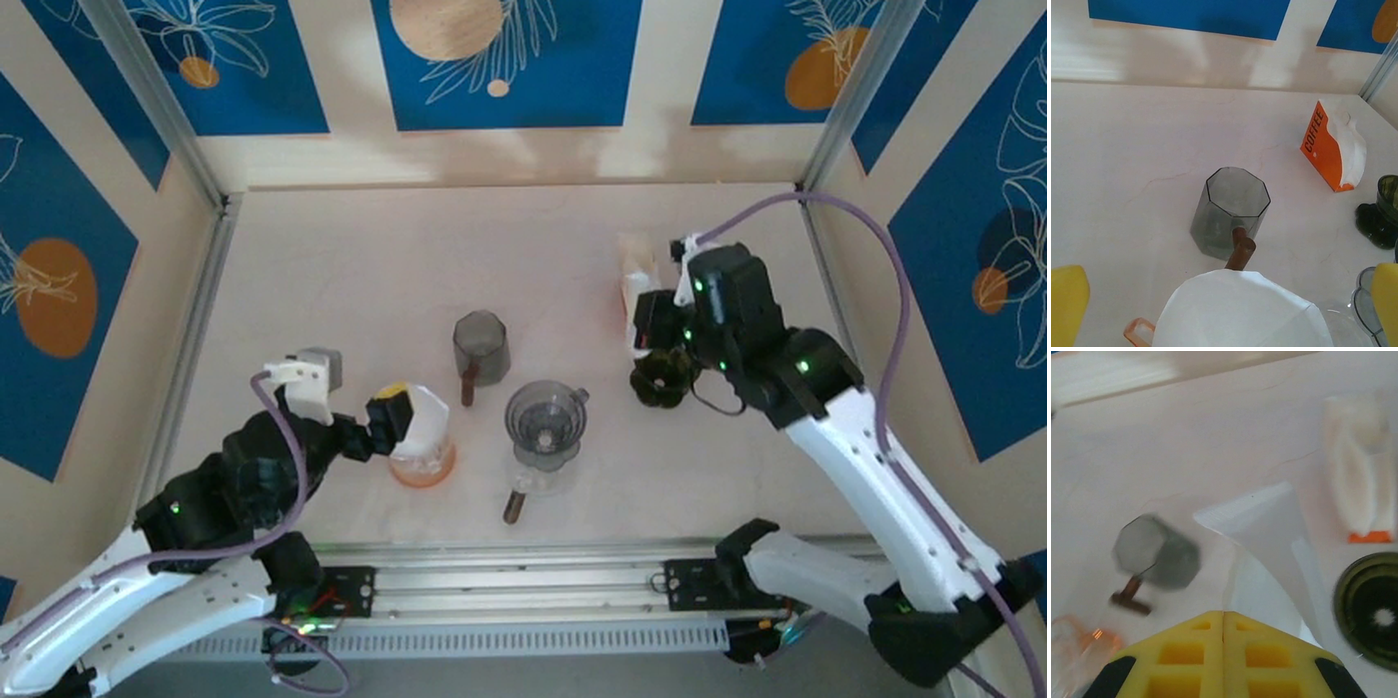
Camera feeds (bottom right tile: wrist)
The filter pack near (1358, 472), length end to end? In centimetres, please. Reply in plain English.
I'd guess 17.1 cm.
